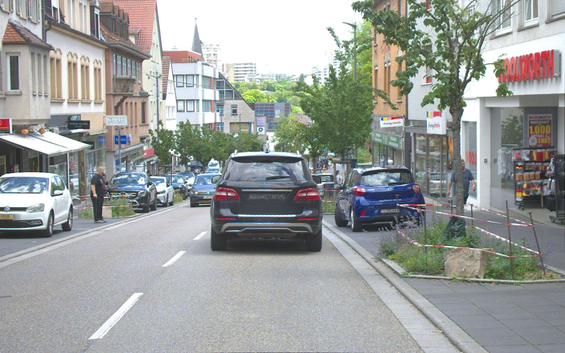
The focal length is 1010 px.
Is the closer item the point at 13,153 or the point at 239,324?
the point at 239,324

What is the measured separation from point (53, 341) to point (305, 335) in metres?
2.18

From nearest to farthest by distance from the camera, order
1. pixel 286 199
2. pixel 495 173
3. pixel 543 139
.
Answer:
pixel 286 199 < pixel 543 139 < pixel 495 173

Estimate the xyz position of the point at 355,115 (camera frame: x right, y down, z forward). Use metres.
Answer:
(2.54, -1.96, 34.48)

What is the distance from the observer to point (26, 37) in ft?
117

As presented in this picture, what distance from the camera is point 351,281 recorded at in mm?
12928

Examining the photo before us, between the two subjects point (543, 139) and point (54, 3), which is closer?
point (543, 139)

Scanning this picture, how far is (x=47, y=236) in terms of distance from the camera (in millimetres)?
22552

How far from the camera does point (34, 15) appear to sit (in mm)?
38887

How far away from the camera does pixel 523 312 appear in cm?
995

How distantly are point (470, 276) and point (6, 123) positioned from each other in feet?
76.1

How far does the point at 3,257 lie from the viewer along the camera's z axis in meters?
17.1

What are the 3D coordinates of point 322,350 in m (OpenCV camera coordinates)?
(0.34, 1.45, 8.27)

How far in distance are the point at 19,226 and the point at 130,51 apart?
44.3 m

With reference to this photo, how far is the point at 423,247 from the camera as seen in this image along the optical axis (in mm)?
14864

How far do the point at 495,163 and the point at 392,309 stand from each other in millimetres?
19291

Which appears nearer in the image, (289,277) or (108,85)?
(289,277)

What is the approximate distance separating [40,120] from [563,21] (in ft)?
68.2

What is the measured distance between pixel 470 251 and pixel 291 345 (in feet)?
16.2

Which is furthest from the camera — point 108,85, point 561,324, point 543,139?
point 108,85

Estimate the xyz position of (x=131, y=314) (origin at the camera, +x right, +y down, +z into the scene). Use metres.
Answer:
(-1.51, 1.42, 10.19)

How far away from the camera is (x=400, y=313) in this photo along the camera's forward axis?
33.9ft

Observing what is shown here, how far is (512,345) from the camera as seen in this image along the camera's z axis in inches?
328
